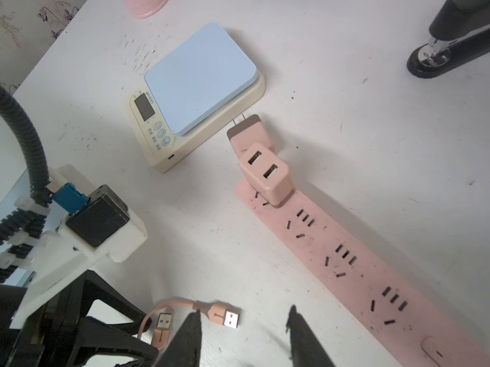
Operator: Is the pink power strip at (447, 362) left or right of the gripper, and by how much? A rough figure will do.
Robot: Right 0.13m.
Operator: In the picture from the camera on the wrist, what's the up/down difference between the pink power strip at (447, 362) and the gripper's direction line? A rough figure will do.
Robot: Down 0.07m.
